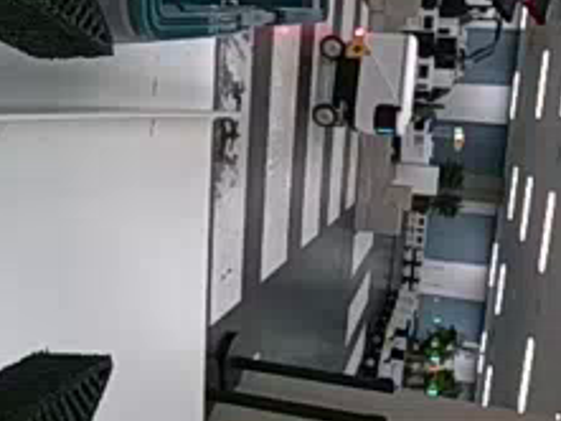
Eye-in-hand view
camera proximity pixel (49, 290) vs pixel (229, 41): Pixel (49, 290).
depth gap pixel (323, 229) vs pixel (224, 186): 2.3 m.
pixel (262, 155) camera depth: 3.2 m.
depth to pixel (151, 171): 0.5 m.
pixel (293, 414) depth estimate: 2.5 m.
